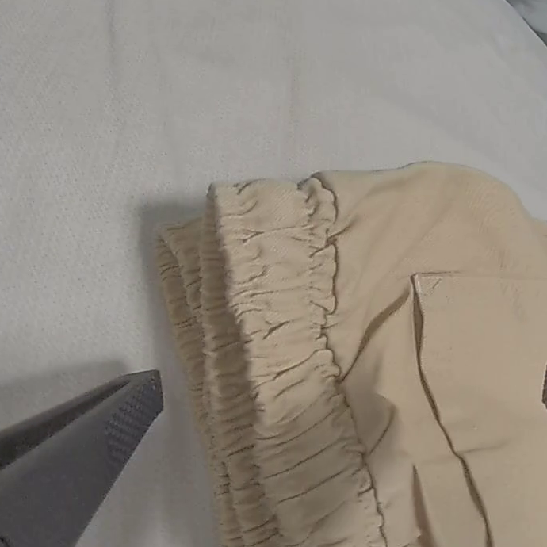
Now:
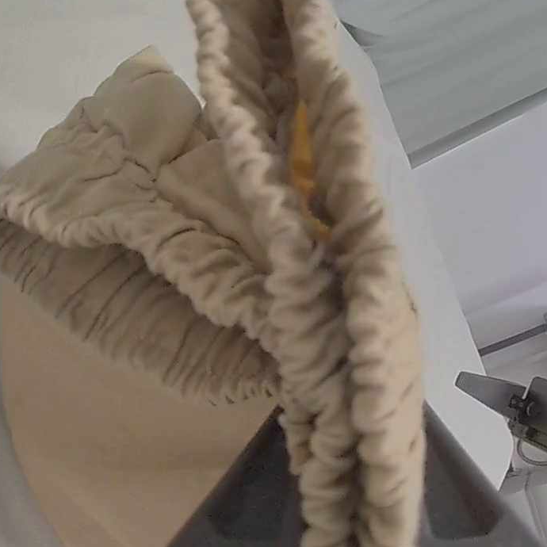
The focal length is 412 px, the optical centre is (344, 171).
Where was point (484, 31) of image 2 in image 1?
out of view
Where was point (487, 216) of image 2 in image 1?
out of view
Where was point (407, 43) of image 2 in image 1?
out of view
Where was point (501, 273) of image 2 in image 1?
out of view
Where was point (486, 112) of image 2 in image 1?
out of view
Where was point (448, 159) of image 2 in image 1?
out of view
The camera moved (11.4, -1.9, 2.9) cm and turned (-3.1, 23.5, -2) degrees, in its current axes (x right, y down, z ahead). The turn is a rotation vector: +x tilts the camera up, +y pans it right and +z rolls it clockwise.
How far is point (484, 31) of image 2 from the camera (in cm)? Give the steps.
Same point in image 1: out of view, so can't triangulate
Estimated depth ≈ 157.4 cm
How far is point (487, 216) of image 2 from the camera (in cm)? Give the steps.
Same point in image 1: out of view, so can't triangulate
Estimated depth ≈ 208.0 cm
